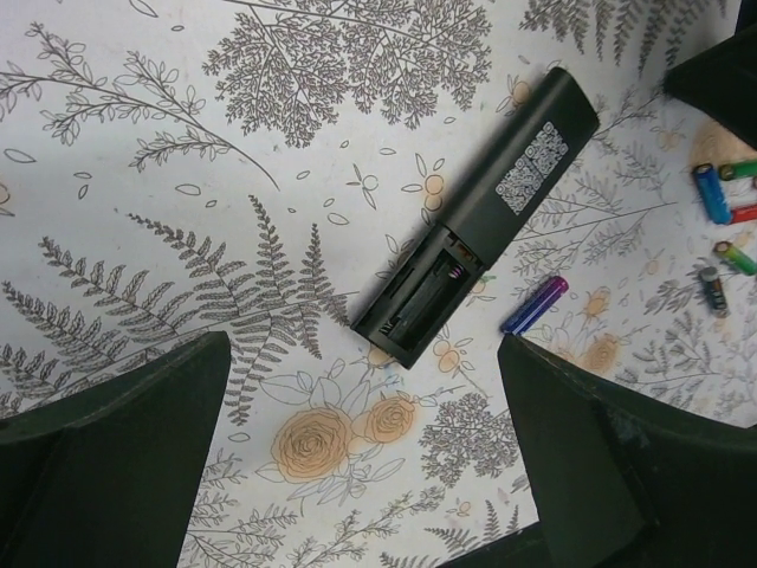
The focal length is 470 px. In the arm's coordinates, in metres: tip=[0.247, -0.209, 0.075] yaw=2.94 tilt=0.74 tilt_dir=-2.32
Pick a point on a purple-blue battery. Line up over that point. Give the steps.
Purple-blue battery: pixel (552, 289)
Where the gripper would land: (308, 298)
Offset right in the image: about 0.134 m
Offset up in the image: about -0.009 m
Image right, in the arm's axes = (cos(yaw), sin(yaw)) = (cos(2.94), sin(2.94)) = (-0.980, 0.200)
Image up, in the arm's axes = (-sin(yaw), cos(yaw)) = (-0.200, -0.980)
Move = offset right * image right + offset up * image up = 0.134 * (-0.980, 0.200) + (-0.009) * (-0.200, -0.980) = (-0.130, 0.036) m
Goal = tip + move = (0.247, -0.209) + (-0.130, 0.036) = (0.117, -0.173) m
Distance to move = sqrt((-0.130)^2 + 0.036^2) = 0.135 m
Lined up before moving (within 0.02 m)? 0.135 >= 0.02, so no
